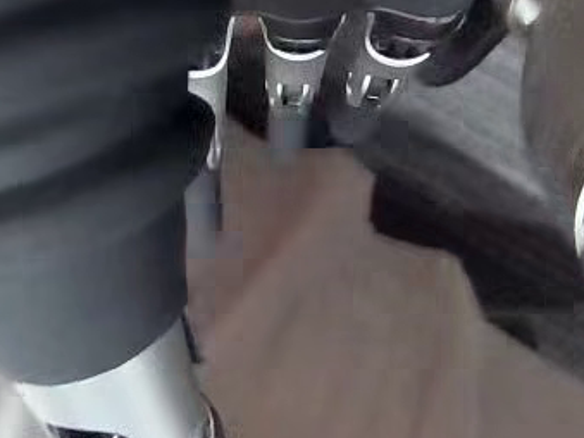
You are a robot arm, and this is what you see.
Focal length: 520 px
Guess how far point (202,435) is from the lens. (in cm) Leave out the unit.
=> 9.7
Guess how far point (171,40) is from the lens. (in cm) Leave out the unit.
=> 5.5
Guess how far point (38,18) is from the lens. (in cm) Leave out the unit.
=> 4.5
Guess how far point (152,273) is from the lens. (in cm) Leave out the unit.
=> 6.6
Guess how far point (181,173) is from the lens. (in cm) Leave out the unit.
=> 6.1
Guess how far point (85,330) is from the lens. (in cm) Leave out the unit.
=> 6.3
Say the depth of point (30,125). (in cm) Leave out the unit.
=> 4.8
